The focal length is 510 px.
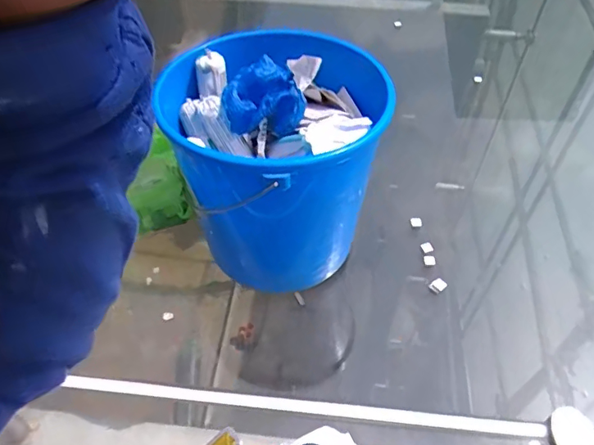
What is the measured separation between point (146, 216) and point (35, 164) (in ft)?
2.894

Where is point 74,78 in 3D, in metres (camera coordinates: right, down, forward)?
(-0.042, -0.027, 0.097)

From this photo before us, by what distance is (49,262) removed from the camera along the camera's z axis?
6.17 inches

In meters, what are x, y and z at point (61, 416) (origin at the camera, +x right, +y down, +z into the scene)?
(-0.522, 0.432, 1.136)

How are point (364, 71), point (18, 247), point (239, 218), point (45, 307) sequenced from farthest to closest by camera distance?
point (364, 71), point (239, 218), point (45, 307), point (18, 247)

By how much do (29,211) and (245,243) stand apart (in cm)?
77.8

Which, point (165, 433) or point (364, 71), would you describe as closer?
point (364, 71)

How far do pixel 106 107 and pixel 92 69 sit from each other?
14 mm

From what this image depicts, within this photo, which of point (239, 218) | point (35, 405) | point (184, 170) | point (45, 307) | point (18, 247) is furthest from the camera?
point (35, 405)

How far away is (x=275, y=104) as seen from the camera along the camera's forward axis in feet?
2.541

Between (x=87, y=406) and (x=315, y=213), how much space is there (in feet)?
2.319

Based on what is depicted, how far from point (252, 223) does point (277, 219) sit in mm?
44

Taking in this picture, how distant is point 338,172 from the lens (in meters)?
0.809

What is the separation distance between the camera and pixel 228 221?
2.918 ft

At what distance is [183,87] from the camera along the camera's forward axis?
2.653ft

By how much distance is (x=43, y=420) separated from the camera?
3.704ft

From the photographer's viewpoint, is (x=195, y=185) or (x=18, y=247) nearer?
(x=18, y=247)

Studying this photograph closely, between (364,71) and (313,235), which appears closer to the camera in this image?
(313,235)

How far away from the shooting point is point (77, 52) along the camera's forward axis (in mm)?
90

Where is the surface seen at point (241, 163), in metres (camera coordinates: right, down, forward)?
(-0.071, -0.076, 0.653)

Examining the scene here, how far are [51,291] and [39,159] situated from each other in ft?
0.246

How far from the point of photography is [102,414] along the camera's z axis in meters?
1.141

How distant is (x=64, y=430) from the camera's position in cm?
112.7
